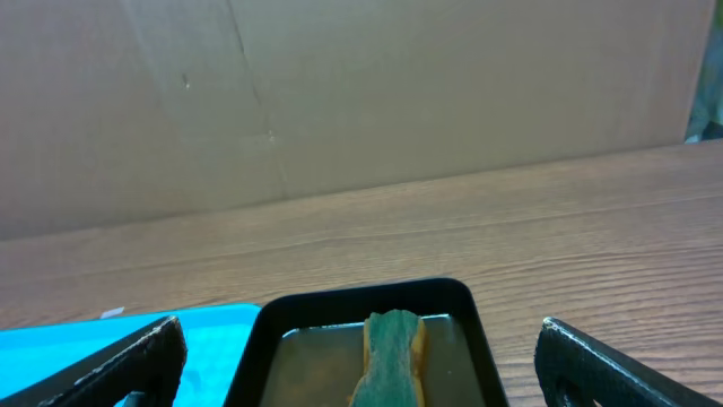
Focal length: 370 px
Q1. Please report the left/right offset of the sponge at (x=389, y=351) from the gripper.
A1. 0.023m to the right

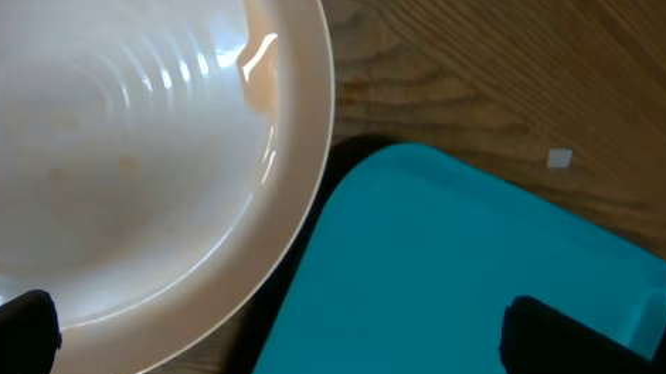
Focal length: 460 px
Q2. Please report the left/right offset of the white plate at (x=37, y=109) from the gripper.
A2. 0.082m to the left

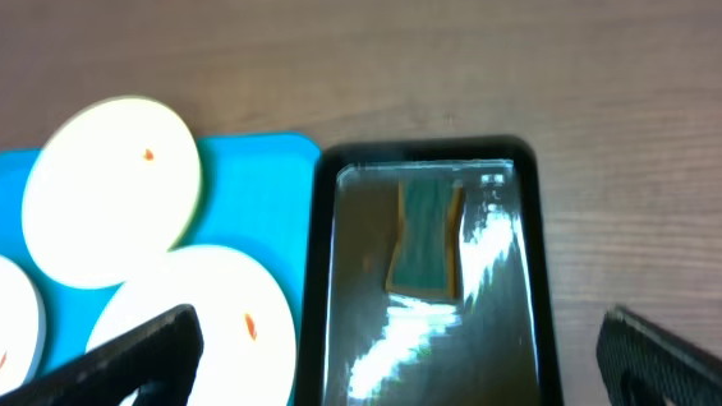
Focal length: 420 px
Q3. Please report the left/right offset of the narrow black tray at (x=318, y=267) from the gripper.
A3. 0.070m to the left

